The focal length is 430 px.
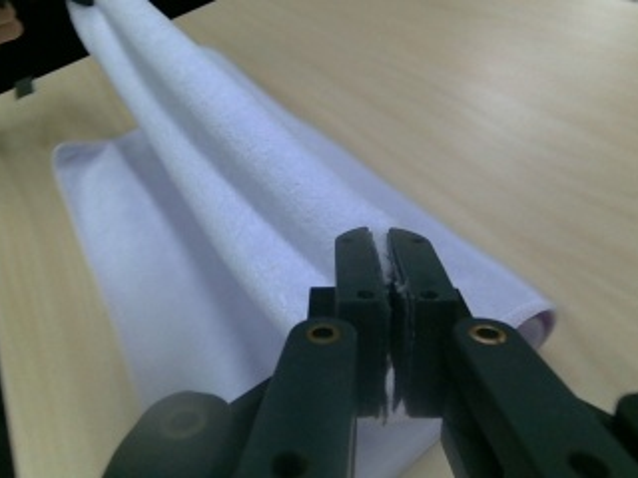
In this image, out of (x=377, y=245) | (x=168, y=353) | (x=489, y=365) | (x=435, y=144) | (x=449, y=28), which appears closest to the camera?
(x=489, y=365)

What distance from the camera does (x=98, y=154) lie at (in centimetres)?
39.7

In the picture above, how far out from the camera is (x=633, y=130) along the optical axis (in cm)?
29.2

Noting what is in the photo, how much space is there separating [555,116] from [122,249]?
33.3cm

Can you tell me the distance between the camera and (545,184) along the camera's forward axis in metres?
0.28

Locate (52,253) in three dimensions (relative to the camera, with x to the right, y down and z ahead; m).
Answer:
(-0.197, 0.011, 0.328)

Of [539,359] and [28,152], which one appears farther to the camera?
[28,152]

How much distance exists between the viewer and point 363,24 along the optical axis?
47.0 cm

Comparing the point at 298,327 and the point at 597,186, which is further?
the point at 597,186

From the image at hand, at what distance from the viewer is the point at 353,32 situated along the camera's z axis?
1.512 feet

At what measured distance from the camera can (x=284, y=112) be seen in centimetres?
39.1

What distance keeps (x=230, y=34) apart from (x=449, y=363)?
20.87 inches

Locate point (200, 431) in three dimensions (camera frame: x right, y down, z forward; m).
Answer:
(-0.015, 0.024, 0.054)

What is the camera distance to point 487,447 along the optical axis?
63mm

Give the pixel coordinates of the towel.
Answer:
(218, 180)

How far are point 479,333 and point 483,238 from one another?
205mm

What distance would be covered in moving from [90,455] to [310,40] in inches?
16.56

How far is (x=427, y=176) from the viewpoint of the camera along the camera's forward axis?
305mm
